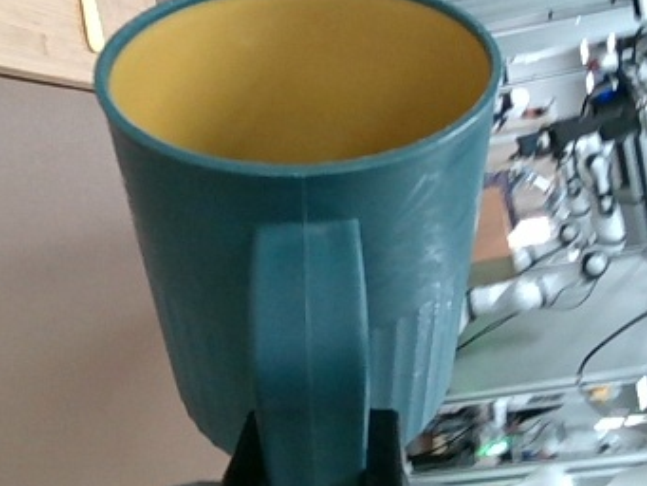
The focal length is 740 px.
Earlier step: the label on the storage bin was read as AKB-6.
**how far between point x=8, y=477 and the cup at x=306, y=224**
approximately 0.488 m

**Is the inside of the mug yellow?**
Yes, it's yellow

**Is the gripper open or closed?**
Closed on the mug's handle

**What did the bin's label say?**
The bin's label said AKB-6.

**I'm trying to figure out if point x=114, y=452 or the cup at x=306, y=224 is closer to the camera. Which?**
the cup at x=306, y=224

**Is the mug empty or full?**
It looks empty

